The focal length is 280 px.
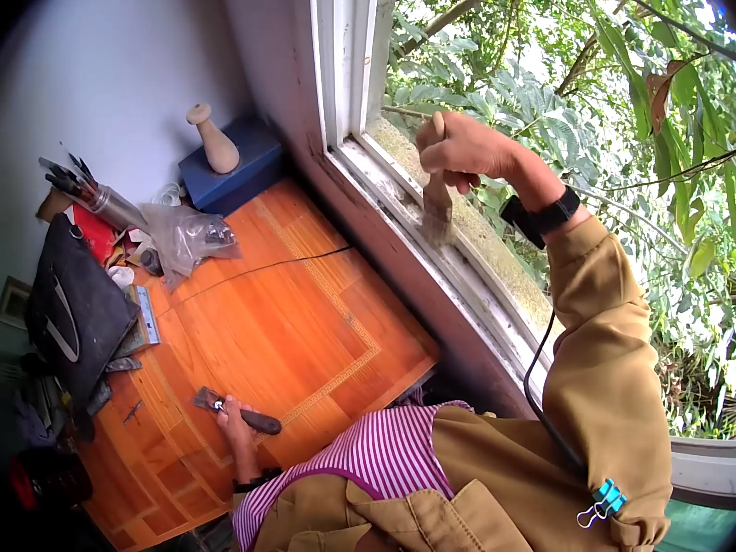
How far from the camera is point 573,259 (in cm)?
22.1

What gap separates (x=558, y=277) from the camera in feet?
0.810

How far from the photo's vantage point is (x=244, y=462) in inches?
14.19

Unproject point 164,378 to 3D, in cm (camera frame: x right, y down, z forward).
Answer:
(-43.2, 21.5, 45.7)

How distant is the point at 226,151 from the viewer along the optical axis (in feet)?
1.363

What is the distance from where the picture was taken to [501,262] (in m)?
0.434

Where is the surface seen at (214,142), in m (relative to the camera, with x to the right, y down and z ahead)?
(-0.255, -0.220, 0.380)

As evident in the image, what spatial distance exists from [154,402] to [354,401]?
0.445 meters

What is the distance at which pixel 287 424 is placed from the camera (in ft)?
1.490

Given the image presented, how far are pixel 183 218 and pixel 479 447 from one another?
584 mm

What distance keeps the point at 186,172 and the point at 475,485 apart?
2.085 ft

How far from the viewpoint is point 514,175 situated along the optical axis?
0.231 m

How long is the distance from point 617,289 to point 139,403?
854 mm

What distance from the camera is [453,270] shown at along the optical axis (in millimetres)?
376

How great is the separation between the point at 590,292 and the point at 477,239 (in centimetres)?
23.8

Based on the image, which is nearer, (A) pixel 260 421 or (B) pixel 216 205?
(A) pixel 260 421

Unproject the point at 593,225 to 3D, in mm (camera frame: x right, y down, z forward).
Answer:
(216, -49, 205)

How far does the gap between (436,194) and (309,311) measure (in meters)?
0.315

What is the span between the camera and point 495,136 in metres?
0.228
